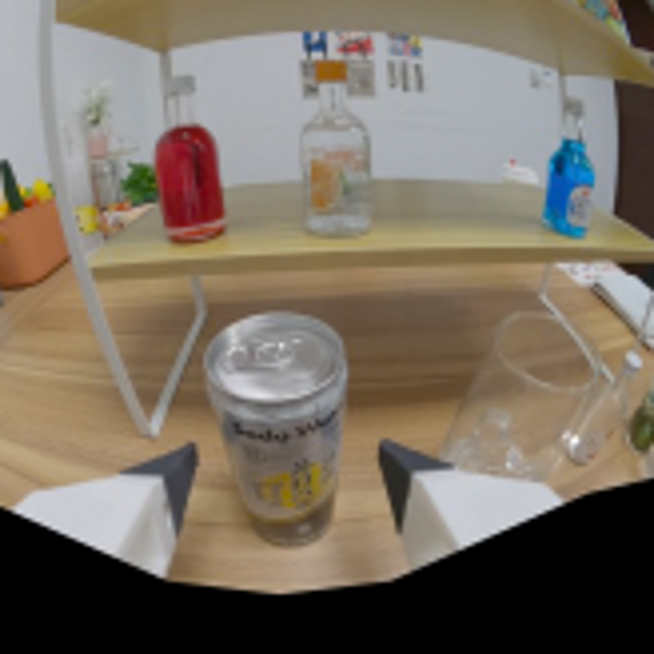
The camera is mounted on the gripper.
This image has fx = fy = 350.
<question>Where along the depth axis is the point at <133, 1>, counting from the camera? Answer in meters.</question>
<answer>0.105 m</answer>
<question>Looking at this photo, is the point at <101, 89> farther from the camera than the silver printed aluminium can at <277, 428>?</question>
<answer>yes</answer>
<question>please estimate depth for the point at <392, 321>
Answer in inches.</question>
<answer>16.0 in</answer>
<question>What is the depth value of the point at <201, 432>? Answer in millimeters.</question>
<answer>267 mm</answer>
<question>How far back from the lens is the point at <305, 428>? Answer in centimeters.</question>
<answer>12.0 cm</answer>
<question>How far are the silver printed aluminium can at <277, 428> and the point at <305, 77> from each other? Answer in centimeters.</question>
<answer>194.9 cm</answer>
